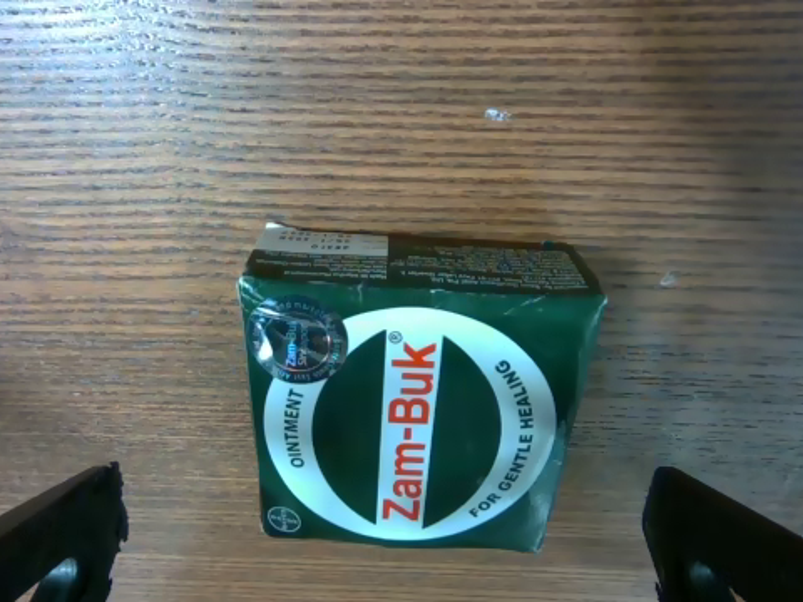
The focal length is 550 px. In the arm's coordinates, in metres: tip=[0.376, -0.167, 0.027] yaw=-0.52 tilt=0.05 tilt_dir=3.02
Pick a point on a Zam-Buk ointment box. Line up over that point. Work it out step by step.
Zam-Buk ointment box: at (420, 402)
Where the gripper would land: (386, 451)
Error right in the image ≈ 0.006 m
Error up in the image ≈ 0.012 m
Image right, in the arm's axes = (cos(yaw), sin(yaw)) = (cos(-0.52), sin(-0.52)) = (0.868, -0.497)
Image up, in the arm's axes = (-sin(yaw), cos(yaw)) = (0.497, 0.868)
Move = error right * image right + error up * image up = 0.006 * (0.868, -0.497) + 0.012 * (0.497, 0.868) = (0.011, 0.007) m
Target = tip + move = (0.376, -0.167) + (0.011, 0.007) = (0.387, -0.160) m
Distance to move = sqrt(0.011^2 + 0.007^2) = 0.013 m
Lined up to begin with (within 0.02 m)? 0.013 < 0.02, so yes
